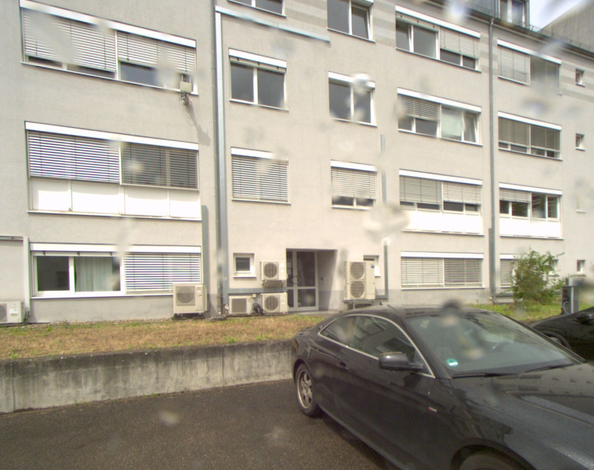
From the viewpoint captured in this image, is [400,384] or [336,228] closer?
[400,384]

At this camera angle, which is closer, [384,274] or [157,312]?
[157,312]

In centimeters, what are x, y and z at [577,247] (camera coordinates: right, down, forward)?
(1354, 64, 1737)

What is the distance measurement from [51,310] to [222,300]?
4.40 metres

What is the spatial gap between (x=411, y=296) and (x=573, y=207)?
10399 mm

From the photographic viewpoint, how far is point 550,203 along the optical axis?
56.5ft

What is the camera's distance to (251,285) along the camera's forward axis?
11.3 meters

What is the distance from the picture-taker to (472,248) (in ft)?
48.8

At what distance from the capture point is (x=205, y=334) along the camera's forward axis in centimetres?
798

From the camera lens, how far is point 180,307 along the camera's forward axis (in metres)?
10.0

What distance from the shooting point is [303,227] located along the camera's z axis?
12225 millimetres

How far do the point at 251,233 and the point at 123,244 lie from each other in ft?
11.9

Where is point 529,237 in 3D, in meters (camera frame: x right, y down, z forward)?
(10.52, 0.15, 16.40)

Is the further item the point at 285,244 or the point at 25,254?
the point at 285,244

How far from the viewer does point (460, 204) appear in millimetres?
14986

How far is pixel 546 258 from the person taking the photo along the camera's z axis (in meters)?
13.5

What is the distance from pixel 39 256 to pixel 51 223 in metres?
0.91

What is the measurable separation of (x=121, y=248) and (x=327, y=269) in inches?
266

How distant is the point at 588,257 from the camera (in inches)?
693

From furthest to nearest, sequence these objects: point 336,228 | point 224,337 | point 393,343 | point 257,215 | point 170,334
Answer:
1. point 336,228
2. point 257,215
3. point 170,334
4. point 224,337
5. point 393,343

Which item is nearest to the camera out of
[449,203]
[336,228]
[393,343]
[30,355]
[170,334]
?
[393,343]

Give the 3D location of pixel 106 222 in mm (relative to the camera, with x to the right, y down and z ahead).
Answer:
(-5167, -281, 10119)

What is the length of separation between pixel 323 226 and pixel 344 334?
29.0ft
